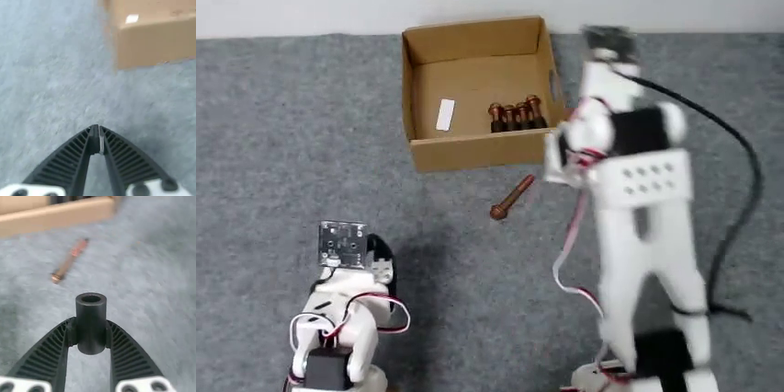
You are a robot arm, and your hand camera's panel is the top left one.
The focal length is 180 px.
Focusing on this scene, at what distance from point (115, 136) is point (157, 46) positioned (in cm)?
15.3

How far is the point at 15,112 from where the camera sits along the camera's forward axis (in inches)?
8.80

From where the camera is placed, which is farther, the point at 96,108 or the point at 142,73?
the point at 142,73

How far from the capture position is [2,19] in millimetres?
330

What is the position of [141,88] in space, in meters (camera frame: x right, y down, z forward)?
(0.055, -0.013, 0.232)

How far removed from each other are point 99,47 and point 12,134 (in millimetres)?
165

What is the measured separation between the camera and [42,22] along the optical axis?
31.8cm

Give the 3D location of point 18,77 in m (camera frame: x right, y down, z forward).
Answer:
(-0.104, -0.027, 0.253)

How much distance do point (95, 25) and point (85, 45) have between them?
0.051m

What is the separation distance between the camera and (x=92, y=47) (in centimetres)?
27.9

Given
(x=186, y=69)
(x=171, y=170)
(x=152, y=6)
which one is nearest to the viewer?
(x=171, y=170)

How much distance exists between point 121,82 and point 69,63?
80 mm

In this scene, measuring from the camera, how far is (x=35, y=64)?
0.265 meters

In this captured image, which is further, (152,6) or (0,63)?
(152,6)

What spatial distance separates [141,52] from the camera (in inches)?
8.98

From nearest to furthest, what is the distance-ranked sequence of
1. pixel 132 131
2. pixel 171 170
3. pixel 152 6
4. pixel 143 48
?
1. pixel 171 170
2. pixel 132 131
3. pixel 143 48
4. pixel 152 6

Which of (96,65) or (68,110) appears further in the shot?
(96,65)

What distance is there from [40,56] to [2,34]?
0.282 feet

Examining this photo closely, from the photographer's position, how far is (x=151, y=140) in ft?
0.635

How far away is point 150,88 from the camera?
0.231 meters

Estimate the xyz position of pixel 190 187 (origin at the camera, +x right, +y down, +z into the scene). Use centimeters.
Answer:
(8.6, 8.3, 16.7)

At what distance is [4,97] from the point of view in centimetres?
23.6

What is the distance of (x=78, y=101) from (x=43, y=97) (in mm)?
44
